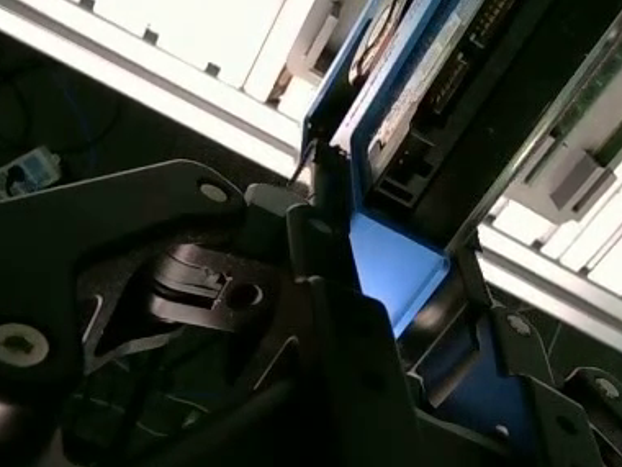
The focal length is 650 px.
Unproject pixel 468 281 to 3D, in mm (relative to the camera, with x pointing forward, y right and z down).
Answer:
(132, 32, 10)

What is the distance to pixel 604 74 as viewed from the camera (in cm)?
35.3

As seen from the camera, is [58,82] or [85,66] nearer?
[85,66]

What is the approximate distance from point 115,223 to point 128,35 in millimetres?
321

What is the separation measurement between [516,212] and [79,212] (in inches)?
14.48

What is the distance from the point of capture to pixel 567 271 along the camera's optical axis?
0.437 meters

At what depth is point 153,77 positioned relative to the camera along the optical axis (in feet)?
1.303

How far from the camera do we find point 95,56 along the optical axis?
1.274ft

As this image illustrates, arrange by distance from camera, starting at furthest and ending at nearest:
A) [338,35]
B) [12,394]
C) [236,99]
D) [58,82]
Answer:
[58,82]
[236,99]
[338,35]
[12,394]

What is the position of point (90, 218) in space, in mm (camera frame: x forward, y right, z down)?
(92, -31, -2)

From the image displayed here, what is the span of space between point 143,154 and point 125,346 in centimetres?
124.1

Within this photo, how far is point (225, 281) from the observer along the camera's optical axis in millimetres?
109

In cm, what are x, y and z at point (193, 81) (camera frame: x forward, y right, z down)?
(39.4, -7.0, -9.1)

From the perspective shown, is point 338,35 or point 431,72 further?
point 338,35

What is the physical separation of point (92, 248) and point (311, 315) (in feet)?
0.102

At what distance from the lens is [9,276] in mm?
76

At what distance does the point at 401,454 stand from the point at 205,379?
1.496m

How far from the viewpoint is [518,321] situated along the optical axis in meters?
0.125

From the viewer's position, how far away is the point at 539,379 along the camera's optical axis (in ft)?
0.359

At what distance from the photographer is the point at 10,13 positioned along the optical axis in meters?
0.379

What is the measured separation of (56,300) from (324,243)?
5.0 centimetres

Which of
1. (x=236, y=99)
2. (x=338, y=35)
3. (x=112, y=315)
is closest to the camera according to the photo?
(x=112, y=315)

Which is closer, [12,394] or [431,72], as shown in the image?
[12,394]
